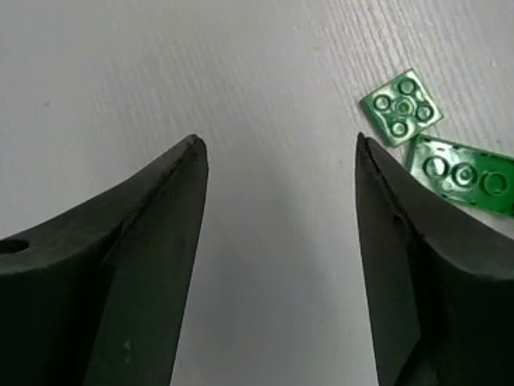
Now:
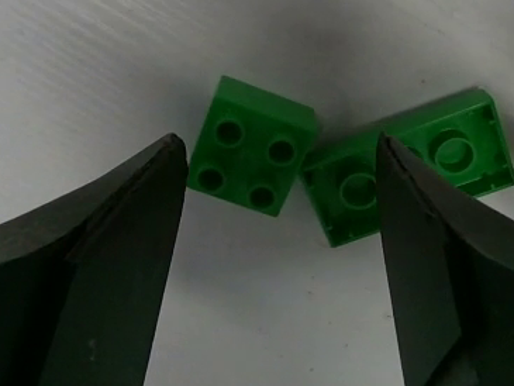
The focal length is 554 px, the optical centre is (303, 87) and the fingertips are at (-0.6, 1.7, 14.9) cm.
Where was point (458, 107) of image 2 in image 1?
[512, 158]
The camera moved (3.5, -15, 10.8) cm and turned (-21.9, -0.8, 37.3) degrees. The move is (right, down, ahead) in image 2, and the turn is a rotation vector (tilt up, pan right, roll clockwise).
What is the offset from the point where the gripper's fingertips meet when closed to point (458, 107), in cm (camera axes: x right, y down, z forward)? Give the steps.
In image 1: (512, 158)
Lens distortion: small
Corrected for the turn = (512, 158) rotated by (21.9, 0.8, -37.3) degrees = (465, -201)
Disparity in y = -201 - 107 = -308 px
Pixels from centre = -201 - 87 = -288 px
Depth = (focal length · move down - pixels from centre · move ahead) / disparity = (554 · (-15) - (-288) · 10.8) / (-308) = (-8310 - (-3110.4)) / (-308) = -5199.6 / (-308) = 16.9 cm
Right of the camera = (x - centre x) · depth / focal length = (458 - 303) · 16.9 / 554 = 4.7 cm
Down from the camera = (y - centre y) · depth / focal length = (107 - 87) · 16.9 / 554 = 0.6 cm
From the fingertips = (right, down, depth) - fingertips = (4.7, 0.6, 16.9) - (-0.6, 1.7, 14.9) = (5.3, -1.1, 2.0) cm
Between the fingers? no
